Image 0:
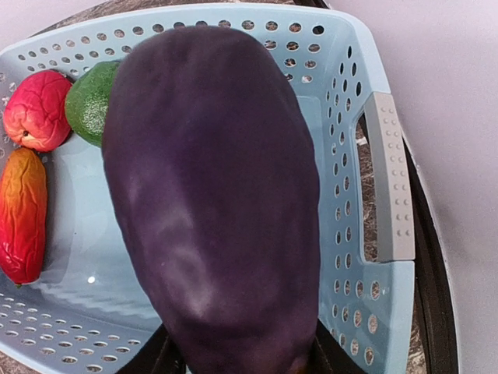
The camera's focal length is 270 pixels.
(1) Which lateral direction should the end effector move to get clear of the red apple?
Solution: right
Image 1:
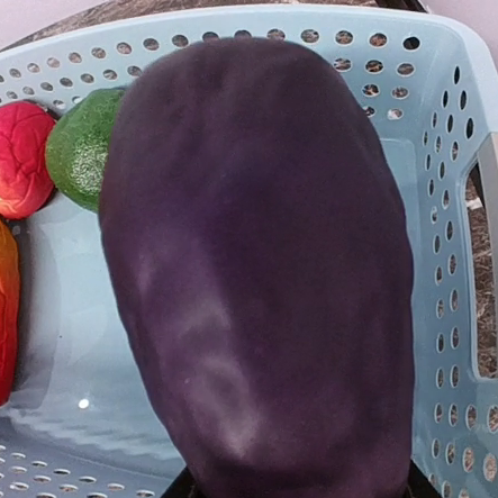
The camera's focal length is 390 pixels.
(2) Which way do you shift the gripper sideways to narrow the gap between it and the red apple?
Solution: left
